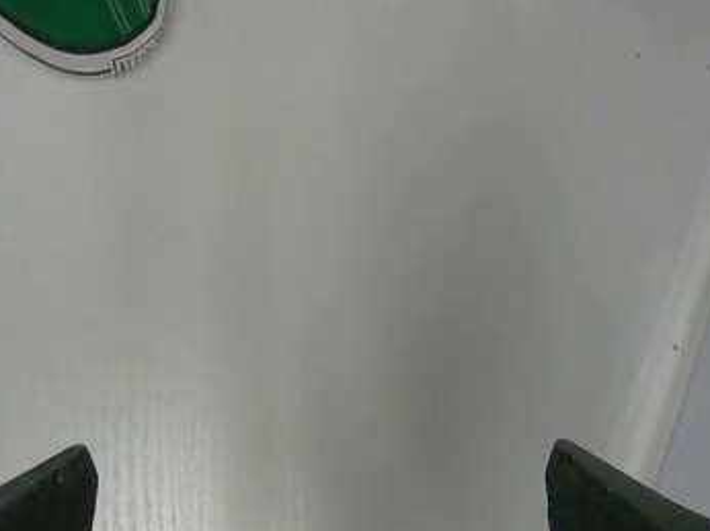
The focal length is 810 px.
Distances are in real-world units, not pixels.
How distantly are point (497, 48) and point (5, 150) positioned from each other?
223 millimetres

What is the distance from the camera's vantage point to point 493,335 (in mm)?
353

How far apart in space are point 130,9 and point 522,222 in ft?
0.612

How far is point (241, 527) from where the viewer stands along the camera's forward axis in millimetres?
323

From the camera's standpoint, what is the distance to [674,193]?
37.7cm

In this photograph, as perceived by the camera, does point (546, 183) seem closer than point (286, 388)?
No

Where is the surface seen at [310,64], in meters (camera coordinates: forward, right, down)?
(0.369, -0.020, -0.088)

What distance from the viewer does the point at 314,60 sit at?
0.369 meters

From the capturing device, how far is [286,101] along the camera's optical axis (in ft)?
1.193

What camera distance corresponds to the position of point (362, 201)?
35.8 centimetres

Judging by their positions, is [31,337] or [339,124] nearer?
[31,337]

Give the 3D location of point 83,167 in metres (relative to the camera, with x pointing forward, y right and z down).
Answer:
(0.347, -0.117, -0.042)

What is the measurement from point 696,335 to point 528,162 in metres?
0.108

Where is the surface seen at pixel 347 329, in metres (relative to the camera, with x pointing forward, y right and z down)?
(0.346, -0.003, 0.028)

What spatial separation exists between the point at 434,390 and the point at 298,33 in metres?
0.169

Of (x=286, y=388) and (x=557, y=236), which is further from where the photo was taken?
(x=557, y=236)

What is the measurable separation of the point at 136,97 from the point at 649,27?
0.238 m

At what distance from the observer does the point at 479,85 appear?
1.234ft

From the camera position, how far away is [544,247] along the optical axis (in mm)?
364

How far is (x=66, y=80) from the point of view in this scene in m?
0.354

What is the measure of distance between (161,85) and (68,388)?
0.451 ft
